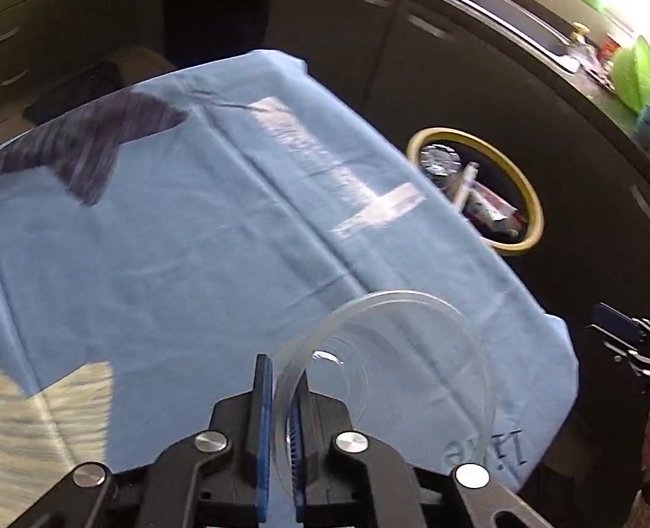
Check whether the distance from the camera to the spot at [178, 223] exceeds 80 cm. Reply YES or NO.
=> NO
